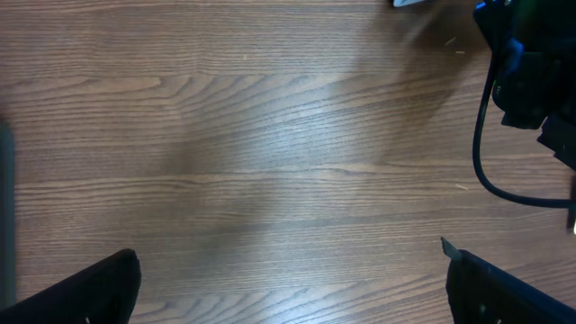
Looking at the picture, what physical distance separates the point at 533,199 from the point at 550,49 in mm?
329

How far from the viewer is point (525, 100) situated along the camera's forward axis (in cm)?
22.6

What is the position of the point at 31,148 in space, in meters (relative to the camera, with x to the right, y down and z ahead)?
(-0.314, -0.018, 0.351)

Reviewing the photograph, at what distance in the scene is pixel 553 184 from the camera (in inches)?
17.12

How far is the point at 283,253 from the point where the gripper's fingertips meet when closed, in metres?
0.307

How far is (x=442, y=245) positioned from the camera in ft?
1.369

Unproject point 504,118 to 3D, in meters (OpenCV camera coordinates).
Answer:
(0.185, -0.039, 0.249)

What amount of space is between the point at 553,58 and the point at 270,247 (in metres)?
0.334

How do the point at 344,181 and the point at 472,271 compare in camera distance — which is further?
the point at 344,181

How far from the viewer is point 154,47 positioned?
363 mm

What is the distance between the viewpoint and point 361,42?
393mm

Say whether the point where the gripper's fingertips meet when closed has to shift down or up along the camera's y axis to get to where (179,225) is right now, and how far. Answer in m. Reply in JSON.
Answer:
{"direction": "down", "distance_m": 0.046}

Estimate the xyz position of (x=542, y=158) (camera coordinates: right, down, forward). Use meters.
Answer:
(0.376, -0.006, 0.431)

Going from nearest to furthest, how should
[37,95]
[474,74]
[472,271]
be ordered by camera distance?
[472,271], [37,95], [474,74]

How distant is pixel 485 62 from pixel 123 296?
0.502 metres

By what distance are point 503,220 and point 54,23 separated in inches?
25.80

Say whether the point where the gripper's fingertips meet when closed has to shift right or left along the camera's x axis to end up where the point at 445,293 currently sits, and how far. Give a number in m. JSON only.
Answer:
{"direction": "right", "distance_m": 0.048}

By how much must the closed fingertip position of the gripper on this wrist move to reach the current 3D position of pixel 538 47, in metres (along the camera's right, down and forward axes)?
(0.173, -0.114, 0.105)

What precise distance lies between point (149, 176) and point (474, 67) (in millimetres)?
469

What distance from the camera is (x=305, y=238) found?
39.3cm

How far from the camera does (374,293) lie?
407 mm

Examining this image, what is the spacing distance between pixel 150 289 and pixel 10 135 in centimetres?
25.2

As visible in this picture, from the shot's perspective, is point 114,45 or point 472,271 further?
point 114,45

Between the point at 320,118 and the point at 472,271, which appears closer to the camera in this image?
the point at 472,271

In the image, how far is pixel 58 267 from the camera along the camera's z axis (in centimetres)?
35.9

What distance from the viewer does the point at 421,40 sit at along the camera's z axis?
403 mm

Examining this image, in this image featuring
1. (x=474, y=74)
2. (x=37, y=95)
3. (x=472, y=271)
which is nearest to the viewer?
(x=472, y=271)
